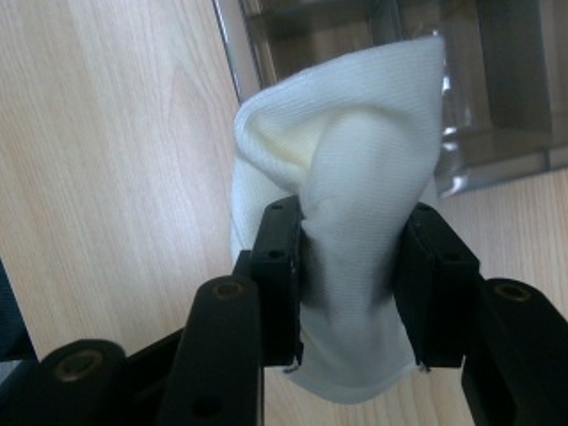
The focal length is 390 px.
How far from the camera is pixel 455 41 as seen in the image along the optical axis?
0.658 feet

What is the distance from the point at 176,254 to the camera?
0.229 metres

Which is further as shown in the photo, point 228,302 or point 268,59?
point 268,59

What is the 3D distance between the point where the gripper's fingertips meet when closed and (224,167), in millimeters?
121

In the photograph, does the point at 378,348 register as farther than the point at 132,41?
No

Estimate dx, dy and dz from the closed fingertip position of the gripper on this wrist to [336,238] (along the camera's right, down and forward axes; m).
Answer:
(-0.004, -0.001, -0.024)

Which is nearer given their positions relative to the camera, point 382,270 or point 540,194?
point 382,270

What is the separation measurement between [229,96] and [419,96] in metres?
0.146

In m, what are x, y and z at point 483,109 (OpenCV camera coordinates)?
(0.111, -0.058, 0.207)

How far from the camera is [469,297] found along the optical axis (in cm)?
7.3

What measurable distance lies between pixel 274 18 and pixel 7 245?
0.195m

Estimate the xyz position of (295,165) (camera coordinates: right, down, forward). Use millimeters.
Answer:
(3, -12, 99)

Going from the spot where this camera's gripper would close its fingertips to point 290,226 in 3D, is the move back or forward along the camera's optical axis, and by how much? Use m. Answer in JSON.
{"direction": "back", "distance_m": 0.024}

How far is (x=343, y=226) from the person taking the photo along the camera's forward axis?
8.6 centimetres

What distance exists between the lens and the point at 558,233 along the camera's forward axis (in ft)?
0.727

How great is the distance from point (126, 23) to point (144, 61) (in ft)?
0.065

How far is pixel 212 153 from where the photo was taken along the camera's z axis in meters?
0.216

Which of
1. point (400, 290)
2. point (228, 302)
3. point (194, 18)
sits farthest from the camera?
point (194, 18)

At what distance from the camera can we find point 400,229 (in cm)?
9.0

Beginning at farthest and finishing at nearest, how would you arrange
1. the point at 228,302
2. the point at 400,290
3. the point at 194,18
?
the point at 194,18, the point at 400,290, the point at 228,302

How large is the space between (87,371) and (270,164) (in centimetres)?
6.2

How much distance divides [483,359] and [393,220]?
34mm

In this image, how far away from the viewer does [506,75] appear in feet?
0.621

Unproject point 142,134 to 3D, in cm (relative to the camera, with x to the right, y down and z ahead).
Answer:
(-7.6, -4.3, 21.5)

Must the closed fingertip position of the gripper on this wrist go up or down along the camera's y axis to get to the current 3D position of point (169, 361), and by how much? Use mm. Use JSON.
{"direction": "down", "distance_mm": 20}

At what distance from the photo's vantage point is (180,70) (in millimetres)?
207

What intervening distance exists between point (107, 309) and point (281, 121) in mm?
193
